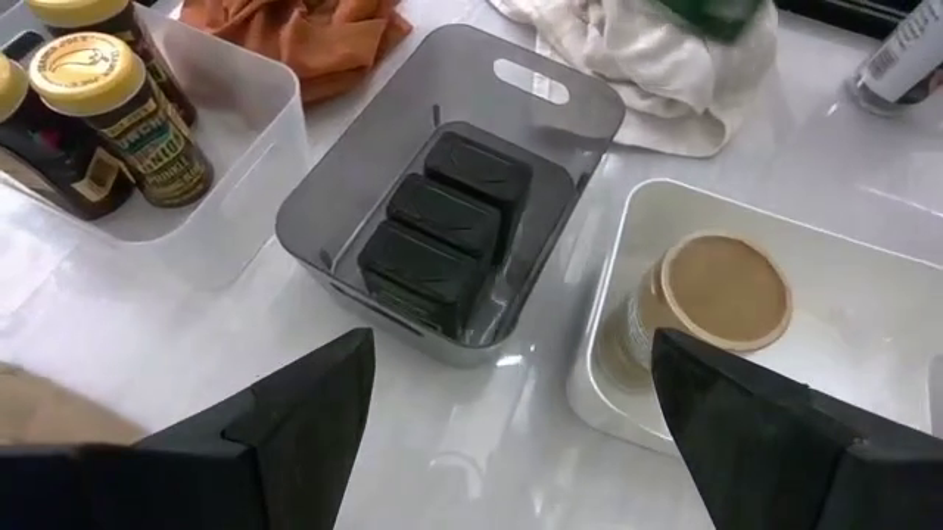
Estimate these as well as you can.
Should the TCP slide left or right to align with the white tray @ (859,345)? Right.
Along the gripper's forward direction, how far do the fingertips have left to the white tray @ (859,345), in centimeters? Something like 19.0 centimeters.
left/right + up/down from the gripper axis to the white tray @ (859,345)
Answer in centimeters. Go 25.2 centimeters right and 10.3 centimeters down.
